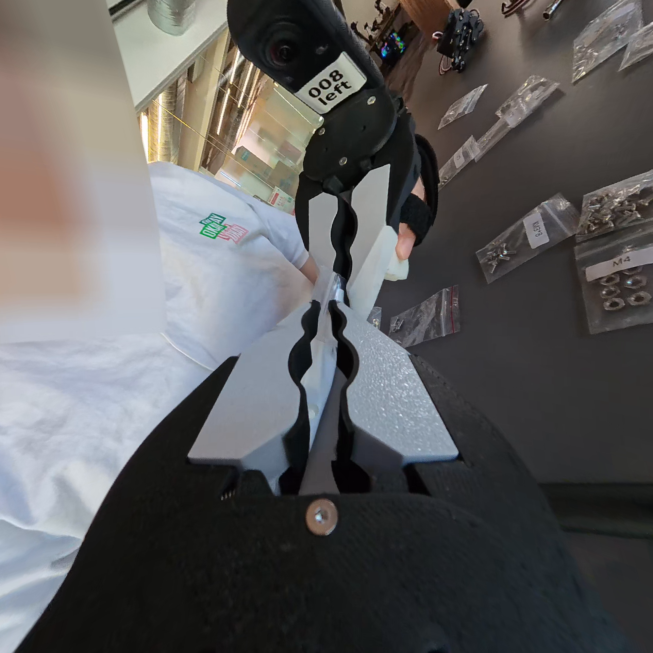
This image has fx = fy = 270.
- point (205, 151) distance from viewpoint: 487 cm
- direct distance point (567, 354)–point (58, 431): 33 cm
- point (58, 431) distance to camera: 20 cm
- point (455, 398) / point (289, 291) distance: 28 cm
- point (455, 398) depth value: 8 cm
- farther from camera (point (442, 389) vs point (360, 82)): point (360, 82)
